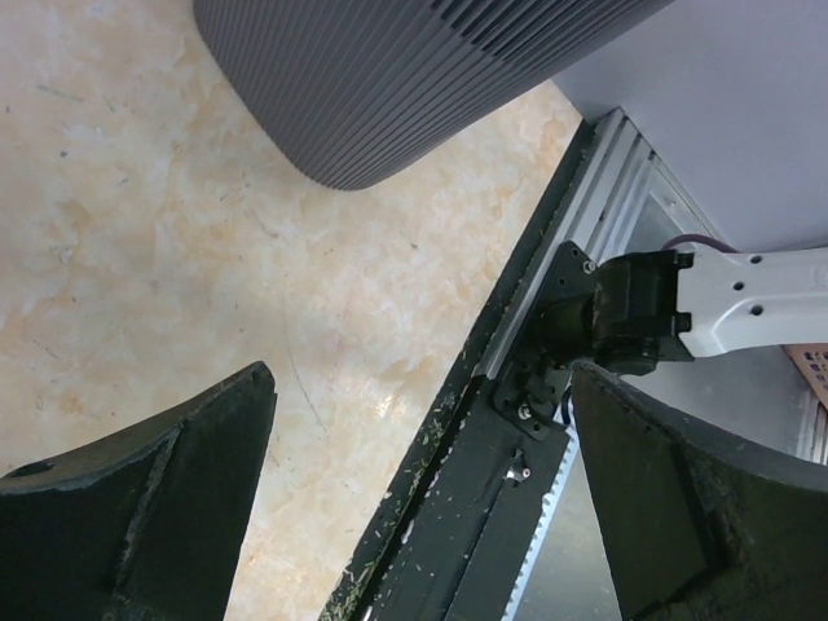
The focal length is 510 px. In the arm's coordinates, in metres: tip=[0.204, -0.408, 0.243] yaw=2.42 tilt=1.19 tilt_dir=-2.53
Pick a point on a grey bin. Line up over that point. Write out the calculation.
Grey bin: at (357, 84)
Going straight down, the gripper lands at: (261, 412)
Error right in the image ≈ 0.010 m
Error up in the image ≈ 0.169 m
Image right, in the arm's axes = (cos(yaw), sin(yaw)) = (cos(2.42), sin(2.42)) = (-0.751, 0.661)
Image up, in the arm's axes = (-sin(yaw), cos(yaw)) = (-0.661, -0.751)
Move = error right × image right + error up × image up = 0.010 × (-0.751, 0.661) + 0.169 × (-0.661, -0.751) = (-0.119, -0.120) m
Goal = tip + move = (0.204, -0.408) + (-0.119, -0.120) = (0.085, -0.528) m
Distance to move = √((-0.119)² + (-0.120)²) = 0.169 m
Lined up before the move (within 0.02 m)? 0.169 ≥ 0.02, so no
